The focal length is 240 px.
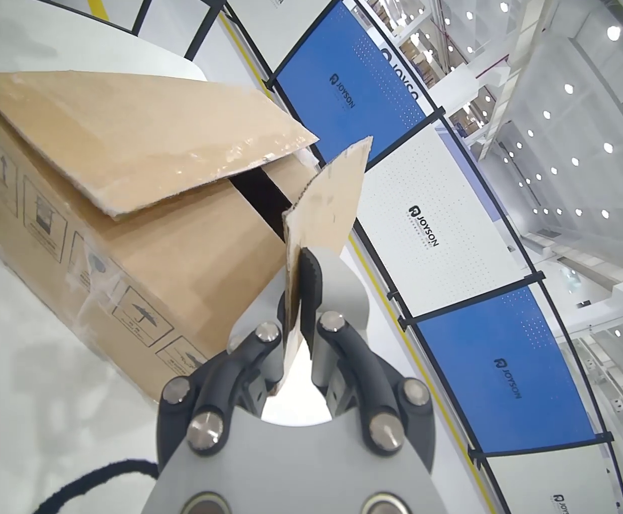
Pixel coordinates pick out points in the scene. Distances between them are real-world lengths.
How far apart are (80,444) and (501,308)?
8.048 feet

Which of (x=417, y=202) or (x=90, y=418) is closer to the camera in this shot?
(x=90, y=418)

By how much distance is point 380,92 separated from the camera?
2093mm

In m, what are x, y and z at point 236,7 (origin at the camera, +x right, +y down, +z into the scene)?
(-0.851, -2.780, 2.520)

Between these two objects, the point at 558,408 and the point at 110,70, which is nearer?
the point at 110,70

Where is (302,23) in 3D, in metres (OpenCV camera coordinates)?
(-0.092, -2.252, 2.234)

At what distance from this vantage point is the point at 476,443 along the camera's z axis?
84.37 inches

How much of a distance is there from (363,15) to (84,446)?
2930mm

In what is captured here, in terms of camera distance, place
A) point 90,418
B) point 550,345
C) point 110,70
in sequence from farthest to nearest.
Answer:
point 550,345 > point 110,70 > point 90,418

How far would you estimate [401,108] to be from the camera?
204.3 centimetres

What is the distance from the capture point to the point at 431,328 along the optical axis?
2260 mm

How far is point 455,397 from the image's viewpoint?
2206 millimetres

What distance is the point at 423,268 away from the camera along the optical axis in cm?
224.7

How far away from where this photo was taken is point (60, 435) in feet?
0.58

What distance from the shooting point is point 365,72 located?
2106 mm

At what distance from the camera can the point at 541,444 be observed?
1852 mm

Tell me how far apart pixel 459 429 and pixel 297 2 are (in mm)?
4324

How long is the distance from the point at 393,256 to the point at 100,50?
2342mm

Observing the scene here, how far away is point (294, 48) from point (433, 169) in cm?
185.4

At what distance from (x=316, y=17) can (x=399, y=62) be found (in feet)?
3.14

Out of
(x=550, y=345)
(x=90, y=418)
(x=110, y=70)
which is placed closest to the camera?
(x=90, y=418)

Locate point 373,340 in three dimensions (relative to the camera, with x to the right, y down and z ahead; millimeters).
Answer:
(457, 650, 1858)

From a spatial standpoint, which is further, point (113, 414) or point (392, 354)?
point (392, 354)
